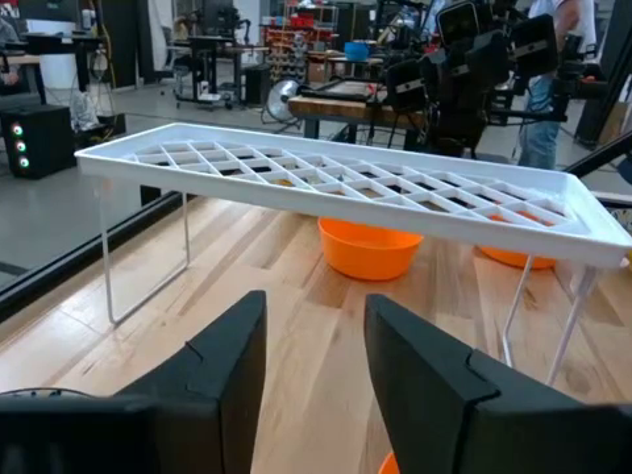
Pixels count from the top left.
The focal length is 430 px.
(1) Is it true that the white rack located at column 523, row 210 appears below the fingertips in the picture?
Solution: No.
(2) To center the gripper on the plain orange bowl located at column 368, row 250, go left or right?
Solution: Right, judging by the image.
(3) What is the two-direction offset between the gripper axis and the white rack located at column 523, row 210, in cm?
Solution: In the gripper's frame, pointing the fingers straight at the white rack located at column 523, row 210 calls for a shift of 14.5 cm to the right and 2.0 cm down.
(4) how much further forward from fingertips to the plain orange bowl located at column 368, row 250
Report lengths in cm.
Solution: Roughly 31.5 cm ahead of the tips.
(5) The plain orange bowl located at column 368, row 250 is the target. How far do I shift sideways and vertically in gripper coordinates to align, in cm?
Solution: Shift 7.4 cm to the right and 10.4 cm down.
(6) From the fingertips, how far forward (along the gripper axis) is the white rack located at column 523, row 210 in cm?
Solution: Still 17.3 cm.
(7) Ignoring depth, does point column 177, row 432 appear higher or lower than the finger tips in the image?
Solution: Point column 177, row 432 is lower in the image.
